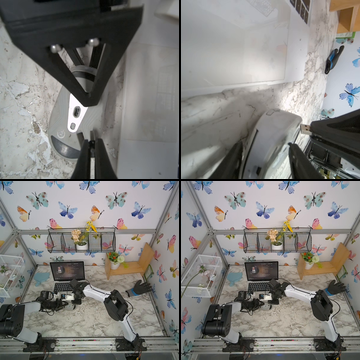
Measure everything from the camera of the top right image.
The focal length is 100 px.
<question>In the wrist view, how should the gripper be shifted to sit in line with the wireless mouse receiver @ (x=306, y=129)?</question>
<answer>Go 4.1 centimeters to the right and 1.1 centimeters up.</answer>
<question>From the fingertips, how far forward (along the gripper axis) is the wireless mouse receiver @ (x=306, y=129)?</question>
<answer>Around 1.1 centimeters forward.</answer>
